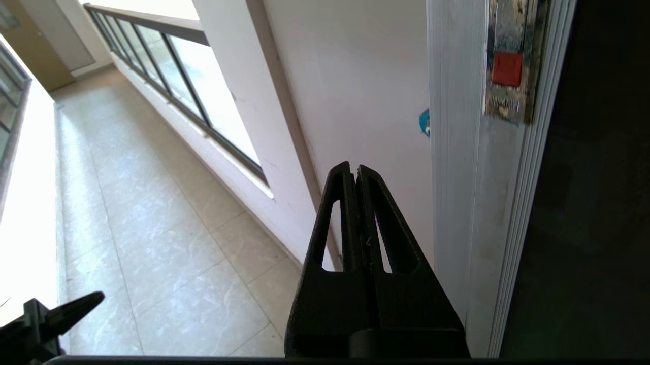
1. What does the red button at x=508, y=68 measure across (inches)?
0.5 inches.
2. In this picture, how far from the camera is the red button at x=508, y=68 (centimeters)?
15.2 centimeters.
